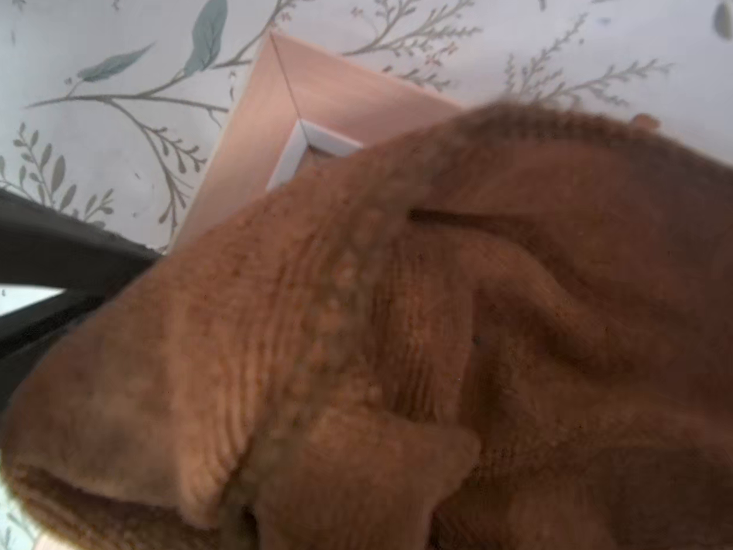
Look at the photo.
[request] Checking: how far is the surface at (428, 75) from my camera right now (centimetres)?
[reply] 11.6 centimetres
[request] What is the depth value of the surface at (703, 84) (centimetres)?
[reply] 11.2 centimetres
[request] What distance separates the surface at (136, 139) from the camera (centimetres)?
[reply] 12.0 centimetres
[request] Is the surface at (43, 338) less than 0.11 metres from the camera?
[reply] yes
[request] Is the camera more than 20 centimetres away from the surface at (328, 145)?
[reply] no
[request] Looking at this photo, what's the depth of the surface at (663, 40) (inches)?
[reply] 4.4 inches
